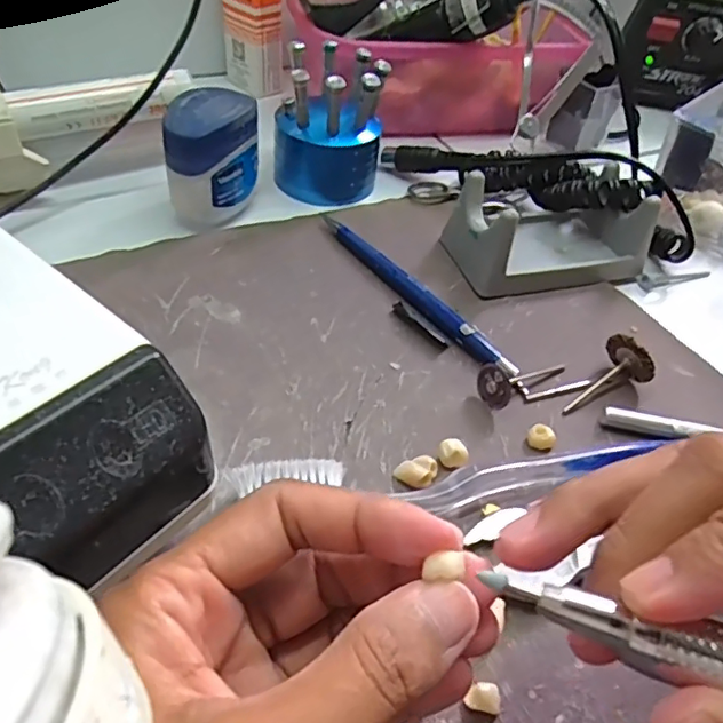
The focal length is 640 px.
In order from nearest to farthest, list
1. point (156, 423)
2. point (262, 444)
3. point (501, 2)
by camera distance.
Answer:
point (156, 423) → point (262, 444) → point (501, 2)

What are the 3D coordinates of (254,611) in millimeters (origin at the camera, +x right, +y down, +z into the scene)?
(-27, 62, 160)

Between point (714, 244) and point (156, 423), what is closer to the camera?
point (156, 423)

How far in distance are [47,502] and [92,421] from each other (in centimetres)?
2.1

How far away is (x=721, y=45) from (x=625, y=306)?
0.28m

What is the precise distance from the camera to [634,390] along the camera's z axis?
11.06 inches

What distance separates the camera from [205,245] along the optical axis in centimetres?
31.7

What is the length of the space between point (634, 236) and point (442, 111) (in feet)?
0.58

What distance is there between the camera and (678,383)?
0.927 ft

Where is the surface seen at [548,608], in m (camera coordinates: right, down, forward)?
(0.037, 0.049, 0.128)

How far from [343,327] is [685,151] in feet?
0.72

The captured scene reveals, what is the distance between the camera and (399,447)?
0.798 ft

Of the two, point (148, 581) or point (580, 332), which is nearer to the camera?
point (148, 581)

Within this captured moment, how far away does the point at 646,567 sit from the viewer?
121 mm

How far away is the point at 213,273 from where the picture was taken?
301mm

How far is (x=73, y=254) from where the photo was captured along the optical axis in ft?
1.00

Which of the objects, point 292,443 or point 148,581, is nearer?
point 148,581

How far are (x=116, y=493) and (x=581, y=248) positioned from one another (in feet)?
0.90

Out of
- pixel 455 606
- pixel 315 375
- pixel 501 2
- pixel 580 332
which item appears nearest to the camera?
pixel 455 606

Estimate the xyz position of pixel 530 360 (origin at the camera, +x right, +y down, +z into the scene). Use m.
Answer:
(0.074, 0.000, 0.280)

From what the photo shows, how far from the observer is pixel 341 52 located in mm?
352

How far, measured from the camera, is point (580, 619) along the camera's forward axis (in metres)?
0.13

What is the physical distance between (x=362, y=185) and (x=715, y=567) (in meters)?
0.29
